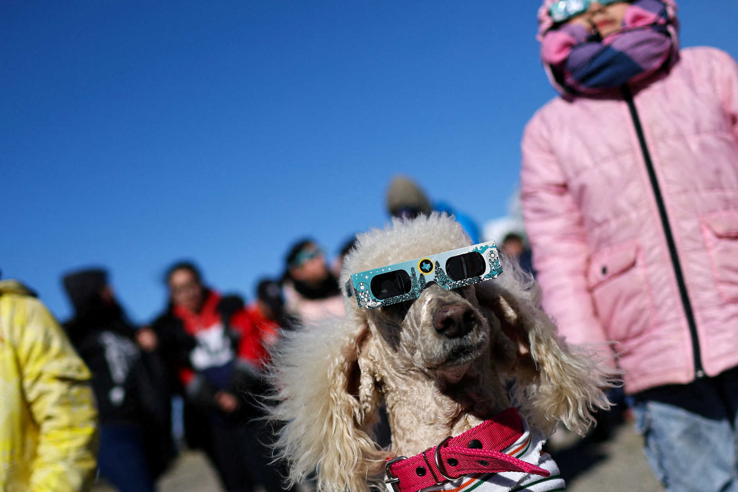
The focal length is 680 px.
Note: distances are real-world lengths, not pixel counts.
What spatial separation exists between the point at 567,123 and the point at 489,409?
1.09 m

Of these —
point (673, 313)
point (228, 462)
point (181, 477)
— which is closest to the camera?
point (673, 313)

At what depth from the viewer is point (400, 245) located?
1608 mm

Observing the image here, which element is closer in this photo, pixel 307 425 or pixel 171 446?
pixel 307 425

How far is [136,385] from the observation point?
420cm

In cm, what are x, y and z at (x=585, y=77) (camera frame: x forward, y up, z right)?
(221, 53, 68)

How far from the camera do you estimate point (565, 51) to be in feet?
7.51

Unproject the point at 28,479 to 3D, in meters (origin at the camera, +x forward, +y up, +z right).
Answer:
(2.02, -0.72, -1.05)

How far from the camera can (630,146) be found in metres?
2.15

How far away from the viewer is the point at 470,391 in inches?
62.7

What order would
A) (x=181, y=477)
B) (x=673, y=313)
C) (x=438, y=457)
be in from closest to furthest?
(x=438, y=457) → (x=673, y=313) → (x=181, y=477)

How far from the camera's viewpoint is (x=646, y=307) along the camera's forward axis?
208cm

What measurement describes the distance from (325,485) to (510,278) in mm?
679

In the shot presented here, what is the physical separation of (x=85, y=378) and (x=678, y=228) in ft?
6.25

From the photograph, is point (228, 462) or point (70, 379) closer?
point (70, 379)

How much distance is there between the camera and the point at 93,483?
2.12 metres

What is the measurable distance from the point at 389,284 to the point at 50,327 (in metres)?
1.29

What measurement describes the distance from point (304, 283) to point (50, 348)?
2.38 m

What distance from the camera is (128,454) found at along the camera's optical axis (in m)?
4.03

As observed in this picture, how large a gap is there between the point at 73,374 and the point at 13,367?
6.9 inches

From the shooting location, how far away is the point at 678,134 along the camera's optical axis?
2123 millimetres

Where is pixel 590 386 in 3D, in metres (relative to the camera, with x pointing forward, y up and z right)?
(1.62, -0.33, 0.52)

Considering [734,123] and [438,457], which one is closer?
[438,457]
